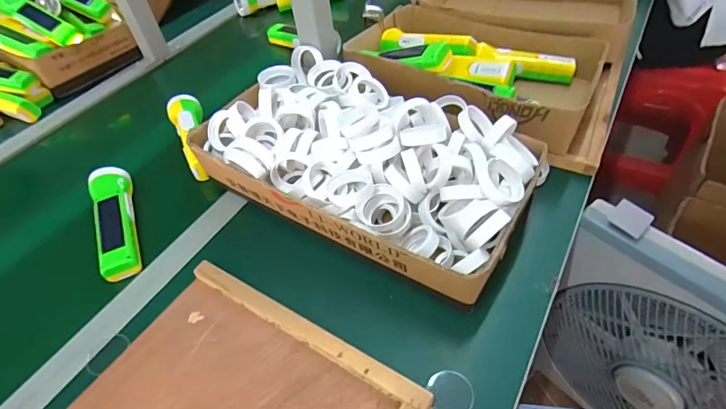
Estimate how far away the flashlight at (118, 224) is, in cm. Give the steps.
Edges: (107, 166), (122, 280)
True span ≈ 15.2 cm
Span in the image = √((122 - 107)² + (280 - 166)²) = 115 px
Focal length ≈ 420 px
Depth = focal length × true span / span in the image = 420 × 15.2 / 115 = 55.5 cm
